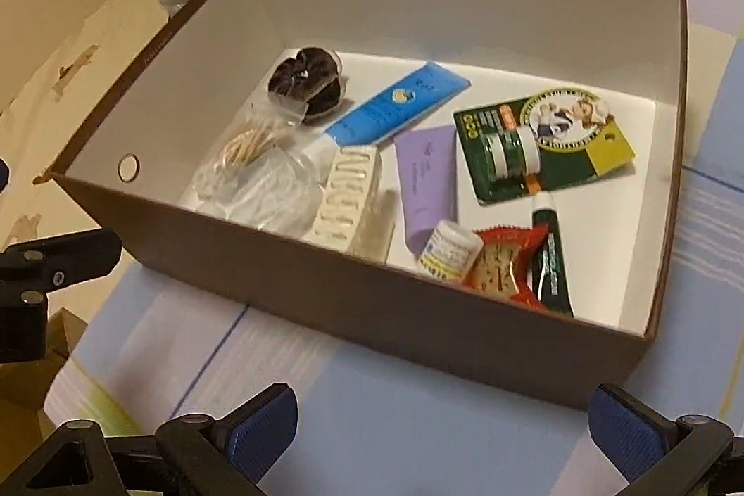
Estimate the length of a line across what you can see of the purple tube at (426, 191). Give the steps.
Real span ≈ 3.5 cm
Endpoints: (400, 195), (455, 188)
Apparent span = √((455 − 400)² + (195 − 188)²) = 55 px
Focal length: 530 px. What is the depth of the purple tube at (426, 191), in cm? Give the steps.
Depth = focal length × real span / apparent span = 530 × 3.5 / 55 = 33.7 cm
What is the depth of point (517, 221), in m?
0.34
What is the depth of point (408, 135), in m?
0.38
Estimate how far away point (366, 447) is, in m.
0.28
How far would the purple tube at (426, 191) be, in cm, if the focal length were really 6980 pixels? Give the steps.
Depth = focal length × real span / apparent span = 6980 × 3.5 / 55 = 444.2 cm
